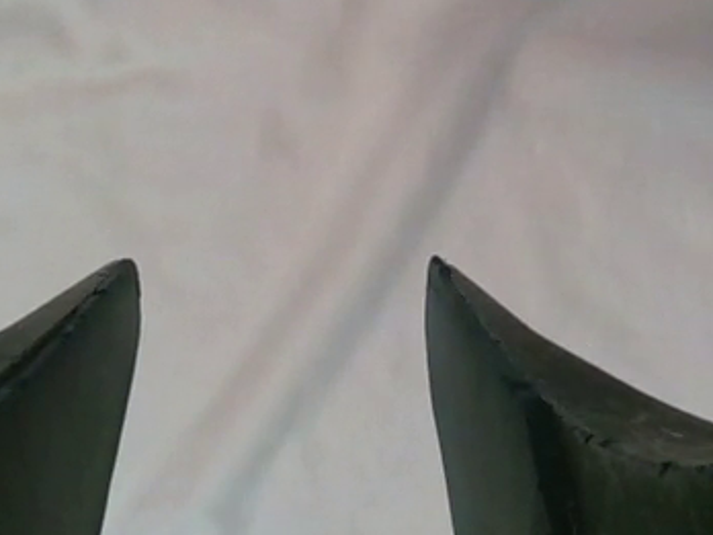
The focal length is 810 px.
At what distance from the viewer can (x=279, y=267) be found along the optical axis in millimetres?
262

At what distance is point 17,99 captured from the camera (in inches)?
9.75

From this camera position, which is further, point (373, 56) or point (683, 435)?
point (373, 56)

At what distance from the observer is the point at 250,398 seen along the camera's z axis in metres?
0.30

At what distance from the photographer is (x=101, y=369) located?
122mm

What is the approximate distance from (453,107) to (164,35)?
0.09 metres

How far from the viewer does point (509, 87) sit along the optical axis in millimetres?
212

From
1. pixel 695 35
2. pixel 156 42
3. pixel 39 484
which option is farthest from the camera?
pixel 156 42

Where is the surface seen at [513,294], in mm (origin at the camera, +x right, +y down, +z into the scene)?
(47, 7, 249)

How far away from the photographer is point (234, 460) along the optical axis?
320 millimetres

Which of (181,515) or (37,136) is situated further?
(181,515)

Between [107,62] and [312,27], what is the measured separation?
0.07 m

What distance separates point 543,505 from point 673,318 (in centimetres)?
18.3

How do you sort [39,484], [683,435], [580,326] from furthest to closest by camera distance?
[580,326] → [39,484] → [683,435]

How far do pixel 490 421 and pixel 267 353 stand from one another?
0.638 ft

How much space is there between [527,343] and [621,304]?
0.15 m

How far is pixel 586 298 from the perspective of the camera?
0.24 metres

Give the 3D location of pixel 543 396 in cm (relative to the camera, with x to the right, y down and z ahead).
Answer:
(1.9, 1.3, 8.7)

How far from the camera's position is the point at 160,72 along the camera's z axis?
232 mm

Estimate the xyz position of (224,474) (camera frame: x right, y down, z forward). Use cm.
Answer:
(-5.3, 8.1, 32.7)

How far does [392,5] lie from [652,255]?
0.10m

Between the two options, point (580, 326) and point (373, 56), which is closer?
point (373, 56)

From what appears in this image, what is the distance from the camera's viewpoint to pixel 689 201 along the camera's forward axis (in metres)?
0.22
